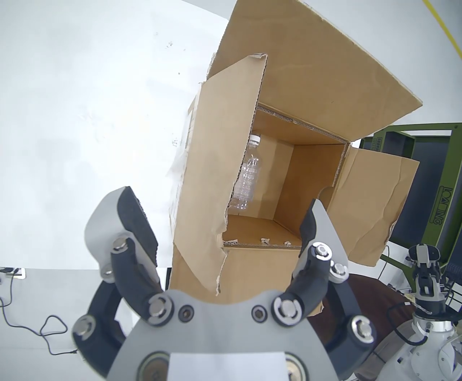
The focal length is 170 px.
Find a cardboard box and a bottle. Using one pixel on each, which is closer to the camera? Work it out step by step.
Cardboard box: pixel (286, 77), depth: about 21.1 cm
Bottle: pixel (243, 193), depth: about 44.2 cm
Comparison: 21.1 < 44.2
Answer: cardboard box
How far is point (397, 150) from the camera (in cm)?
92.8
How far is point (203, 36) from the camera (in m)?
0.344
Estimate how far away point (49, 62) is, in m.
0.271
